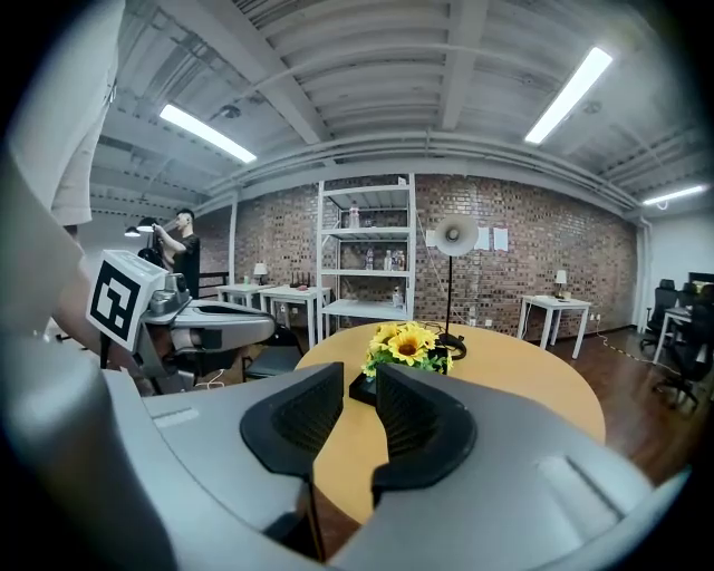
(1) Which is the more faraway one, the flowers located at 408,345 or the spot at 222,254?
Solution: It would be the spot at 222,254.
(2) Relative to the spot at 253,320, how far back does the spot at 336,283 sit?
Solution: 7.0ft, approximately.
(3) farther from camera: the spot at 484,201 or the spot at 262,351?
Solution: The spot at 484,201 is the more distant one.
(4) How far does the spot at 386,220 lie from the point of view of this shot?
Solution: About 6.9ft.
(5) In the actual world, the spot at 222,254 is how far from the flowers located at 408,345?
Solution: It's about 12.9ft.
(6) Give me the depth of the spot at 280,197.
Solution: Roughly 8.1ft from the viewpoint.
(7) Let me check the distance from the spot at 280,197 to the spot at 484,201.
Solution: About 9.9ft, straight-line.
